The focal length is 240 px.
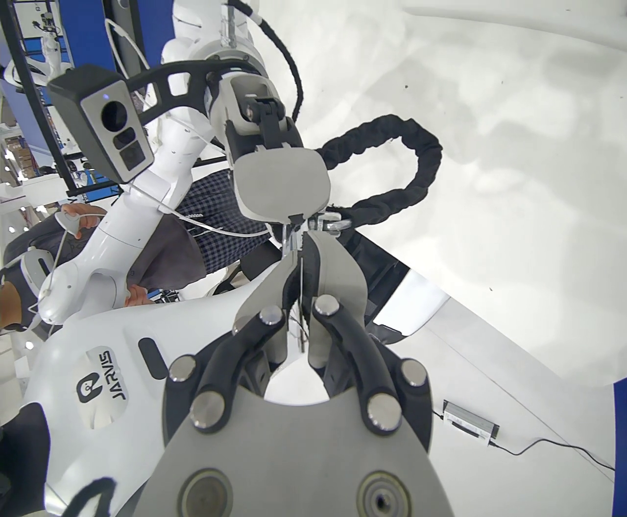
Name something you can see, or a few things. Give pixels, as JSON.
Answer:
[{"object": "black sleeved cable", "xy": [428, 160]}]

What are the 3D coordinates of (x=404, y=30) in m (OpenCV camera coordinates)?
(0.155, -0.339, 0.335)

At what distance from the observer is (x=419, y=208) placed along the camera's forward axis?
0.438m

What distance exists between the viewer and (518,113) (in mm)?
289

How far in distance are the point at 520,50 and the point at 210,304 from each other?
622 mm

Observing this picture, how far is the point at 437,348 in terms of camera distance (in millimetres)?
1273

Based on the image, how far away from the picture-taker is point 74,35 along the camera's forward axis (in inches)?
53.11

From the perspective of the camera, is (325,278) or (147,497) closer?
(147,497)

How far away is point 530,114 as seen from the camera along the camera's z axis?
28.0 centimetres

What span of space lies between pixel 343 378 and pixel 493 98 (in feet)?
1.383

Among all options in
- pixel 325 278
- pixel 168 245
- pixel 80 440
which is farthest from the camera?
pixel 168 245

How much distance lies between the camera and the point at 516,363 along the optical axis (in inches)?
39.45

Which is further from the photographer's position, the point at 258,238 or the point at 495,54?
the point at 258,238

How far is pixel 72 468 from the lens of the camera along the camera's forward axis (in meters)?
0.247

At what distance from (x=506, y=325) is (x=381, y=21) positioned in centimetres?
56.7

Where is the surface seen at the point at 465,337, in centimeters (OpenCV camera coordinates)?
(80.5, 43.9, 113.4)

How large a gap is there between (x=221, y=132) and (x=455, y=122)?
352 mm

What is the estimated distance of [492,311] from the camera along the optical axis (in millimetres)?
416
